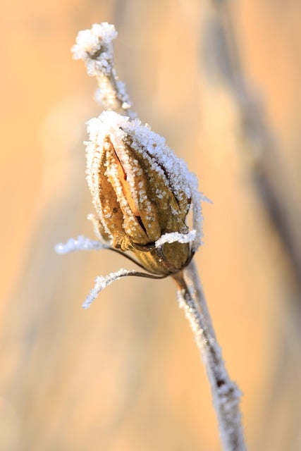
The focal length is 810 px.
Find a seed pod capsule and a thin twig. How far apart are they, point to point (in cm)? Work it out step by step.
Seed pod capsule: at (139, 192), depth ≈ 8.7 cm
Thin twig: at (211, 359), depth ≈ 9.2 cm
Difference in the image plane ≈ 2.0 cm
Depth difference = 9.2 − 8.7 = 0.5 cm
Distance = √(difference in the image plane² + depth difference²) = √(2.0² + 0.5²) = 2.1 cm
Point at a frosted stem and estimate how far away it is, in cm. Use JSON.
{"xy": [102, 65], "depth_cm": 8.9}
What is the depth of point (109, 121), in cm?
8.5
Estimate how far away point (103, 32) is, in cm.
8.9
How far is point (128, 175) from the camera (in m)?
0.09
